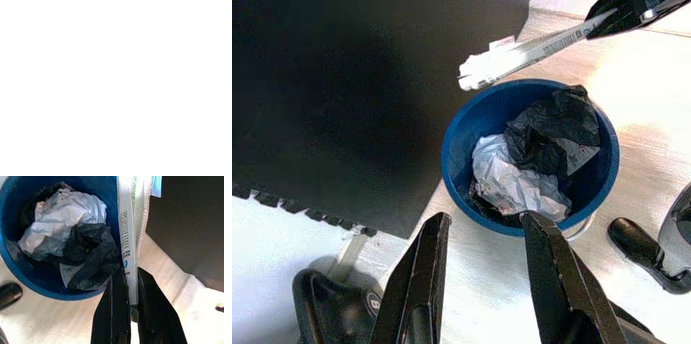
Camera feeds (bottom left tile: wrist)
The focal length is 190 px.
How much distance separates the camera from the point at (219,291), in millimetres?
about 868 mm
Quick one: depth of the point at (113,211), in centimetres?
about 47.3 cm
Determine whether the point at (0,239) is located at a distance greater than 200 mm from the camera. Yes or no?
yes
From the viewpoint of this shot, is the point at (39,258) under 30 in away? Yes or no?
yes
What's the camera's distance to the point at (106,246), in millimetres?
about 447 mm
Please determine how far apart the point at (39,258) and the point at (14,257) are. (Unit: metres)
about 0.116 m
